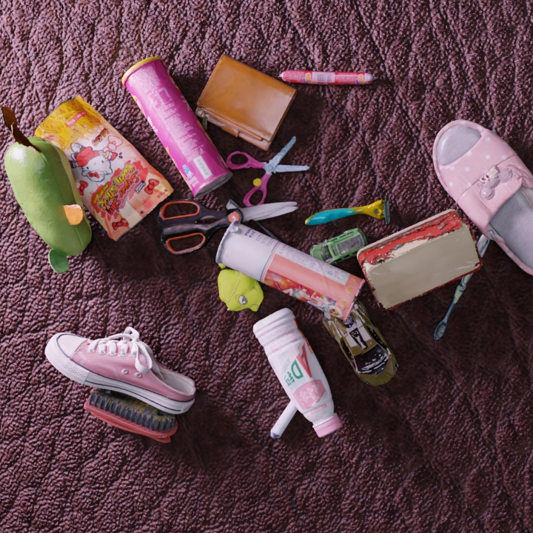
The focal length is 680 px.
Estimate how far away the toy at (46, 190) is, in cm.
101.2
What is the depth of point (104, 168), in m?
1.026
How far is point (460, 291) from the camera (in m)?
1.040
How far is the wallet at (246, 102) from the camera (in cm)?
105.1
